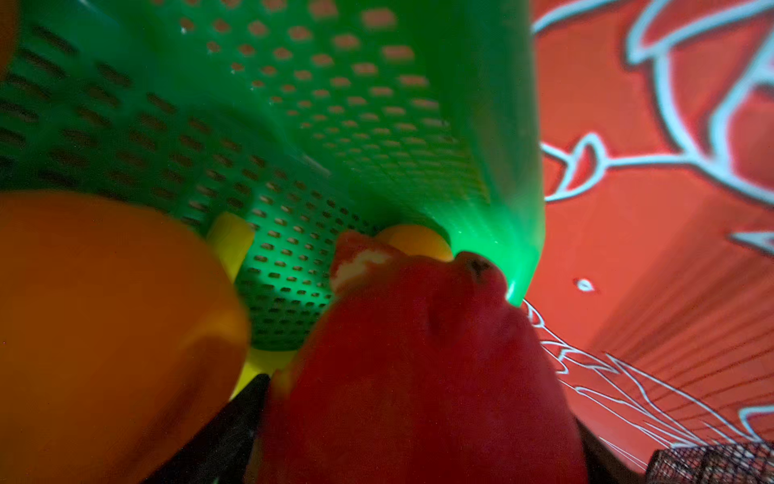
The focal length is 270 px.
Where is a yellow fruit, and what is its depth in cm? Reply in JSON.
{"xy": [415, 239], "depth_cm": 16.8}
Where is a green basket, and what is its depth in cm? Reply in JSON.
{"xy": [321, 118], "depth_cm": 9.9}
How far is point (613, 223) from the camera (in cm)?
20.8
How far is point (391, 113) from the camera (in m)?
0.08
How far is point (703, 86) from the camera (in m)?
0.13
